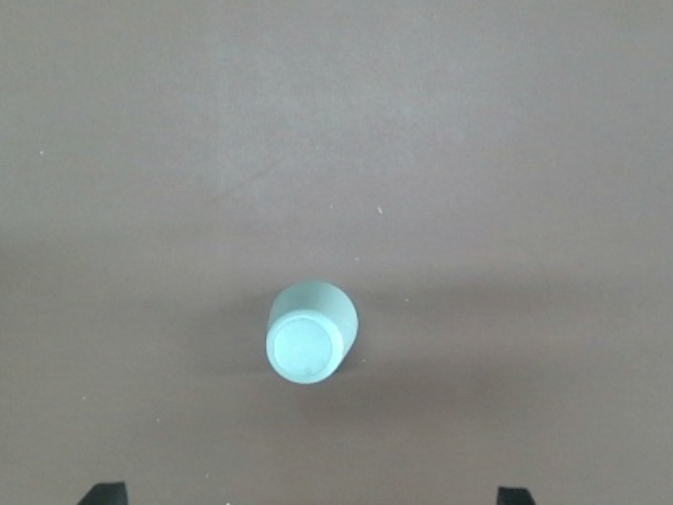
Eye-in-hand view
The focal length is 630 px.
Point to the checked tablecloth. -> I'd need a view that shows the checked tablecloth, and this one doesn't.
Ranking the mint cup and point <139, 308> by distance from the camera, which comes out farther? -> Point <139, 308>
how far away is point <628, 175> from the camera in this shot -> 509 millimetres
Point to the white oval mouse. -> I can't answer that: there isn't a white oval mouse in the photo.
